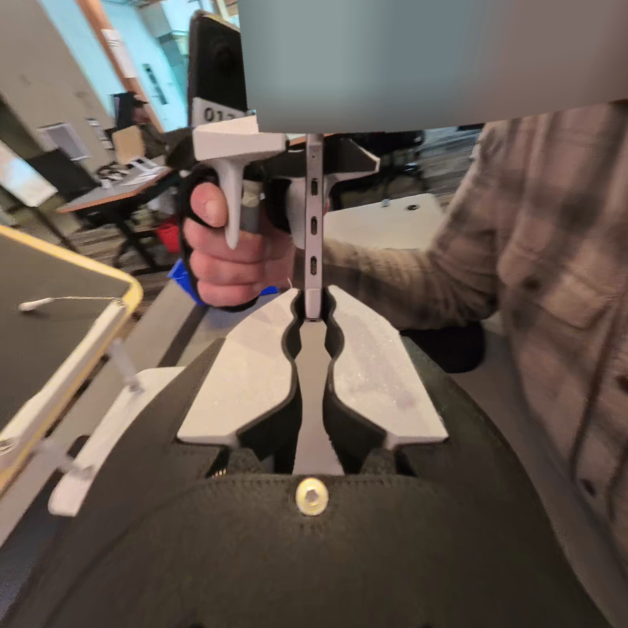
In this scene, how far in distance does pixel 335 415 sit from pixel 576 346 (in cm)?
24.6

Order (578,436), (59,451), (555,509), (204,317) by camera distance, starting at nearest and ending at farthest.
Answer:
1. (578,436)
2. (555,509)
3. (59,451)
4. (204,317)

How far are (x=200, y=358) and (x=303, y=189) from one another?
0.416 ft

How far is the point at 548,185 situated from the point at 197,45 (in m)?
0.283

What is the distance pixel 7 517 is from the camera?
0.371 m

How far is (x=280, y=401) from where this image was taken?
71mm

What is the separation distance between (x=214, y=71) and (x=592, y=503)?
439mm

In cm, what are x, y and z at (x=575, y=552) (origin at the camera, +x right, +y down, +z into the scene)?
(22.7, 20.8, 22.9)

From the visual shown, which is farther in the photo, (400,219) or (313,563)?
(400,219)

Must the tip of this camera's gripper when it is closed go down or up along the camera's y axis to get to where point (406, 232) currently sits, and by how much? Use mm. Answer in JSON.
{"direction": "up", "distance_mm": 193}

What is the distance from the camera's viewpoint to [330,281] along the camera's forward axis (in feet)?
1.050

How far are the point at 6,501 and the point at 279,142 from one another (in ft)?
2.061

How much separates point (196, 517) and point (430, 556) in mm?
40

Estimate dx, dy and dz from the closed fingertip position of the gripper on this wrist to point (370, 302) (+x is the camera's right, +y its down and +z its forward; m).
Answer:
(0.076, -0.004, 0.211)

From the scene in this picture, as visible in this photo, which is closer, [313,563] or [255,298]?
[313,563]

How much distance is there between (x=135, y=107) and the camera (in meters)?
2.145

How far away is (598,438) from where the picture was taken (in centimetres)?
19.6

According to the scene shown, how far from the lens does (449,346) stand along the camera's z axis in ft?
1.245

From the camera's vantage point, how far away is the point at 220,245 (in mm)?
185

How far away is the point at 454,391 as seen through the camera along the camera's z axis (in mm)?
74

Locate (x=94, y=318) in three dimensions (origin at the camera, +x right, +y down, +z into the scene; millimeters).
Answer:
(-293, 6, 351)

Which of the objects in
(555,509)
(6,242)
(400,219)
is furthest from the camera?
(400,219)

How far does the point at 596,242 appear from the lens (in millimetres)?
190

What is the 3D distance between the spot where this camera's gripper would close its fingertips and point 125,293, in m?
0.390

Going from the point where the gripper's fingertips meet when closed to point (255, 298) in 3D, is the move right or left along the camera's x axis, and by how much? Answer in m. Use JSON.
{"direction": "left", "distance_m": 0.051}

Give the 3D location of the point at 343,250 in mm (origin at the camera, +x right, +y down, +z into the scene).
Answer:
(37, -78, 326)

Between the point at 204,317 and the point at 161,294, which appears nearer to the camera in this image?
the point at 204,317
